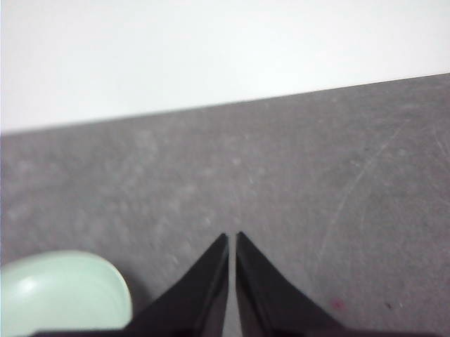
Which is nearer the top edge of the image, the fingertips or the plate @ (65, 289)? the fingertips
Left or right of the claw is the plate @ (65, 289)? left
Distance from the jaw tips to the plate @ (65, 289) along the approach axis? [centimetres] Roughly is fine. 14 centimetres
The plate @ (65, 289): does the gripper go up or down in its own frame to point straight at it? down
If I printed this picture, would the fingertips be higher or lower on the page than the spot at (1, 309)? higher
